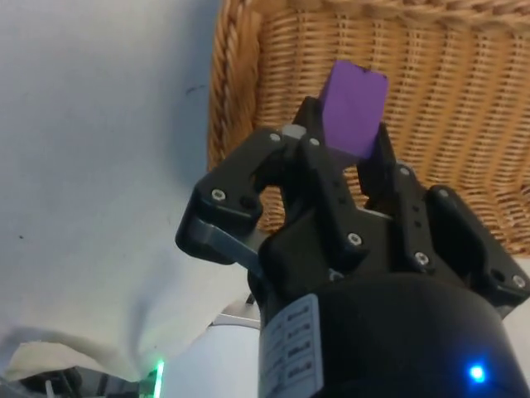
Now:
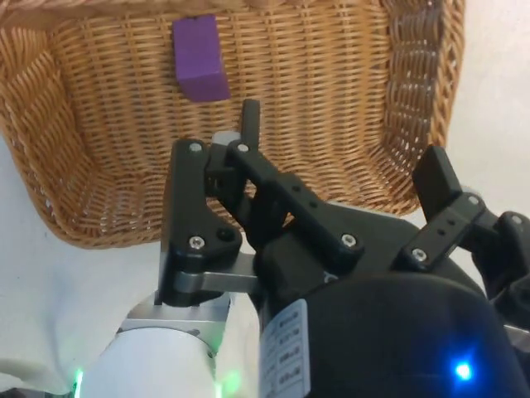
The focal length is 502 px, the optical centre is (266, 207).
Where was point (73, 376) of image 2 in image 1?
[151, 364]
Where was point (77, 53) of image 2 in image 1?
[283, 45]
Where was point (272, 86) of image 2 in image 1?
[459, 109]
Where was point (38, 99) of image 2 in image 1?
[242, 87]
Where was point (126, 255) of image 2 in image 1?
hidden
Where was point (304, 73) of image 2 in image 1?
[496, 101]
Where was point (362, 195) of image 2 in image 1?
[517, 231]
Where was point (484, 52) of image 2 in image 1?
out of view
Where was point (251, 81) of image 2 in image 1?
[441, 101]
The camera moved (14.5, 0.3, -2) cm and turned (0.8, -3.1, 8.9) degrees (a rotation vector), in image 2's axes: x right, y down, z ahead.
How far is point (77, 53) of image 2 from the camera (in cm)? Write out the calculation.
Same point in image 1: (283, 45)
Lens distortion: small
With the camera's turn undone = (283, 45) rotated by (-0.8, 3.1, -8.9) degrees = (285, 50)
Parallax in x = 285 − 77 = 208 px
Pixels from centre = 285 − 266 = 19 px
Depth = (focal length × move right − pixels from centre × move ahead) / parallax = (502 × 14.5 − 19 × (-2)) / 208 = (7279 − (-38)) / 208 = 7317 / 208 = 35.2 cm
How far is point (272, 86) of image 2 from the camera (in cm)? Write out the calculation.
Same point in image 1: (459, 109)
Lens distortion: small
With the camera's turn undone = (459, 109) rotated by (-0.8, 3.1, -8.9) degrees = (473, 83)
Parallax in x = 473 − 272 = 201 px
Pixels from centre = 473 − 266 = 207 px
Depth = (focal length × move right − pixels from centre × move ahead) / parallax = (502 × 14.5 − 207 × (-2)) / 201 = (7279 − (-414)) / 201 = 7693 / 201 = 38.3 cm
